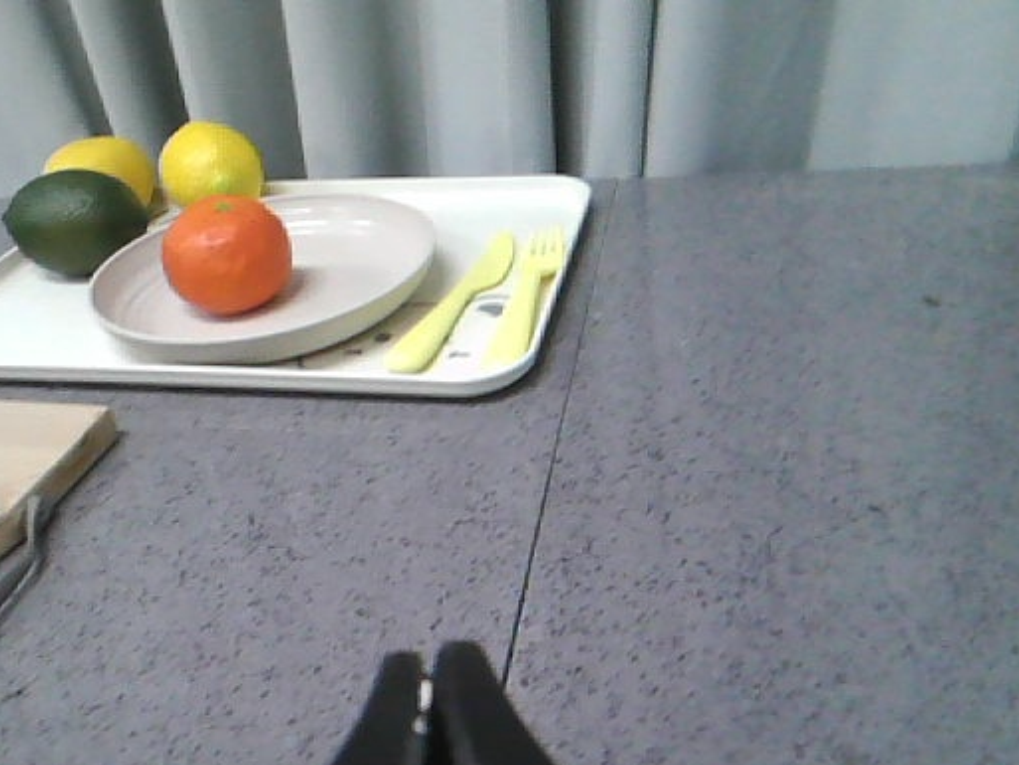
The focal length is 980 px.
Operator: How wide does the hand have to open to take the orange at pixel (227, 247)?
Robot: 2.6 inches
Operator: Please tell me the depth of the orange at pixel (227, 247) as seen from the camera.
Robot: 20.8 inches
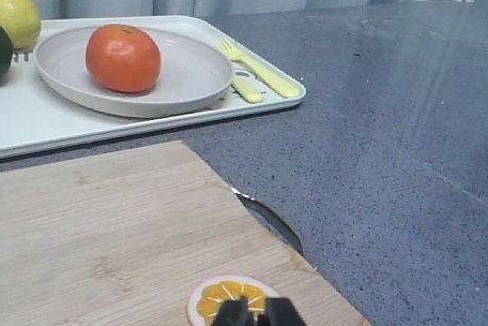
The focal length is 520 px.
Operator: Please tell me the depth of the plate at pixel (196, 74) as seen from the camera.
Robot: 23.6 inches
